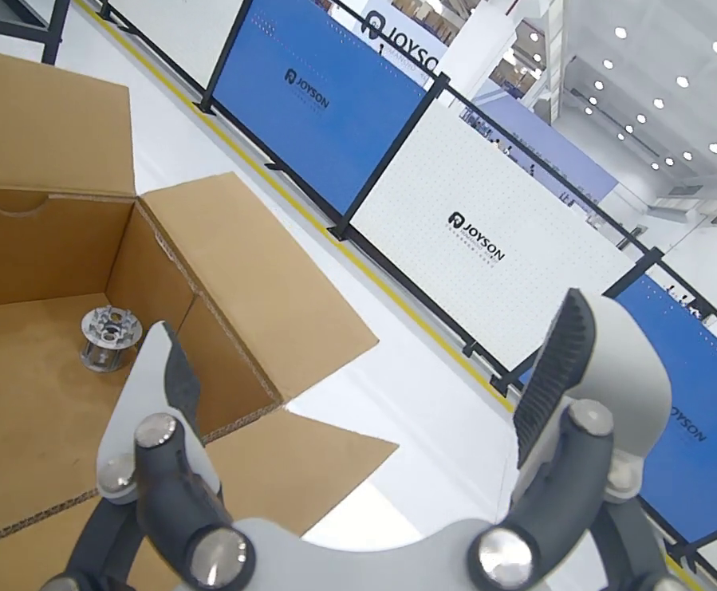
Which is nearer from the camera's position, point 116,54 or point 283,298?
point 283,298

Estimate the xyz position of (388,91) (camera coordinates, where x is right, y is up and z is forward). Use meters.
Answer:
(0.162, 1.250, 2.353)

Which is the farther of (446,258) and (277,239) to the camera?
(446,258)

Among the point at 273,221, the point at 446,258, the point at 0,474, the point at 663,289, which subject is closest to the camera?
the point at 0,474

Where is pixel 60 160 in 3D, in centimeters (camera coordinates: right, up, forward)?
(-30.0, 13.2, 38.0)

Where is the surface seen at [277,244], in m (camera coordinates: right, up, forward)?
(-0.100, 0.052, 0.453)

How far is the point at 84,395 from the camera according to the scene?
0.411 m

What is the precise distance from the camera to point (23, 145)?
354 mm

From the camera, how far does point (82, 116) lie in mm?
392

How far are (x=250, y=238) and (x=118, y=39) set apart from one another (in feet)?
11.310

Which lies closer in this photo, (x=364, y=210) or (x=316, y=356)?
(x=316, y=356)

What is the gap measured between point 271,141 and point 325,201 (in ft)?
1.944

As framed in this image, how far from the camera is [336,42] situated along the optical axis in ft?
7.830

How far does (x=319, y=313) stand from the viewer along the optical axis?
414 mm

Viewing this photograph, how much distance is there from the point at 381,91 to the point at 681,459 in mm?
2791

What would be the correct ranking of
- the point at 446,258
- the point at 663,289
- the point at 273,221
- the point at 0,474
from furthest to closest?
the point at 446,258, the point at 663,289, the point at 273,221, the point at 0,474

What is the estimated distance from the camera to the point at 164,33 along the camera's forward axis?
279.1cm

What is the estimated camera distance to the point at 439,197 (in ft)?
7.861

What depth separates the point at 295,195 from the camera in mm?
2668

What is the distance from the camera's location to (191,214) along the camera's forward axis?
44.1cm

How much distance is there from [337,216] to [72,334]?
7.707 feet

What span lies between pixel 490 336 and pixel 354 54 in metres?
2.009
